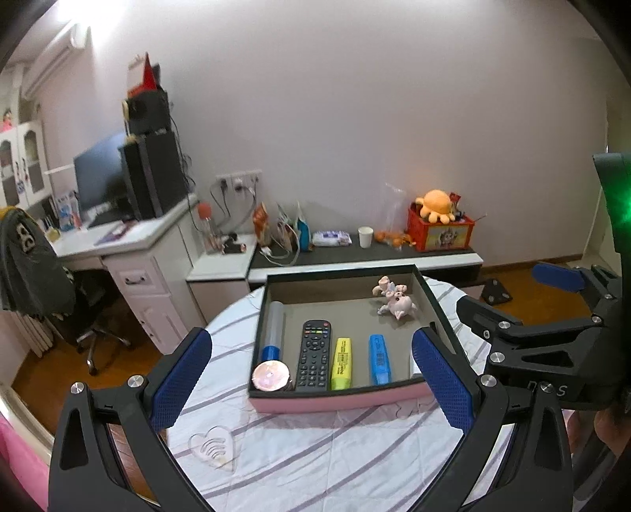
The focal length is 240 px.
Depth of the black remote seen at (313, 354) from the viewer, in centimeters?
32.6 cm.
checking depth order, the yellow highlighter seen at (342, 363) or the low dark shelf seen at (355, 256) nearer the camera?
The yellow highlighter.
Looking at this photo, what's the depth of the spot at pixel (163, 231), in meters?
0.859 m.
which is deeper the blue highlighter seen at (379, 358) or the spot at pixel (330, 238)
The spot at pixel (330, 238).
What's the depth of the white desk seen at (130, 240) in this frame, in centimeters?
73.7 cm.
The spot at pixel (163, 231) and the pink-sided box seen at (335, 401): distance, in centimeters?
91.7 cm.
